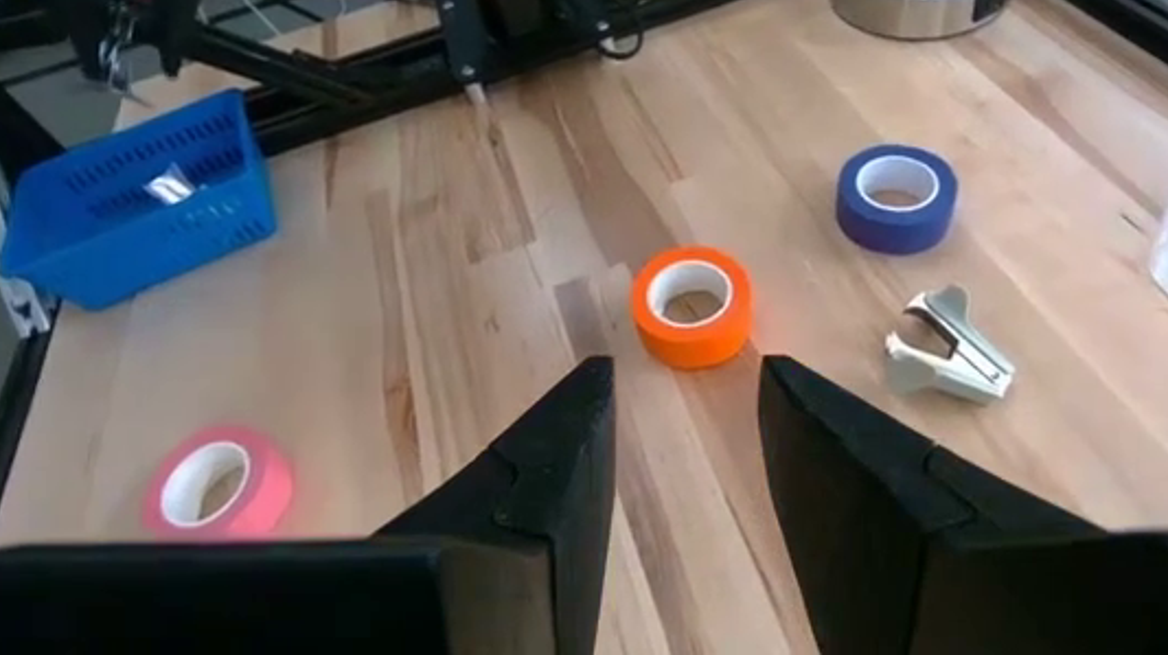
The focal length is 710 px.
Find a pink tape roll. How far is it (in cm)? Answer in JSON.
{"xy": [224, 450], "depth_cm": 34.7}
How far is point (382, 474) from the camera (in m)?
0.352
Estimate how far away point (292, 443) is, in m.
0.372
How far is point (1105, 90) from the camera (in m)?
0.439
